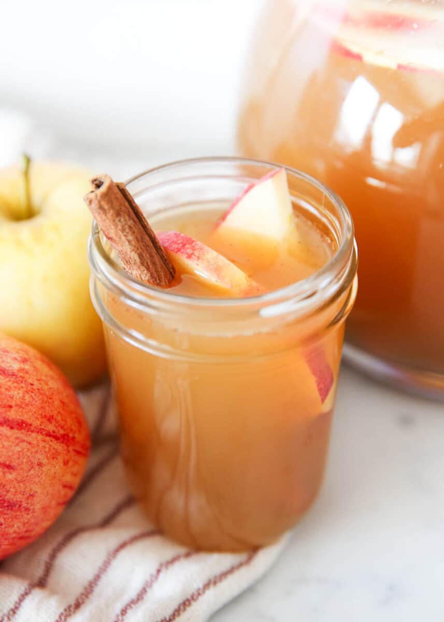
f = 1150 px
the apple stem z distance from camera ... 15.1 inches.
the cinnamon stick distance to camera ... 11.8 inches.
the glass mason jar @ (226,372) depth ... 11.8 inches.
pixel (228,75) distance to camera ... 20.3 inches.
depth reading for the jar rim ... 11.4 inches.
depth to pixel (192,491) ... 13.0 inches.
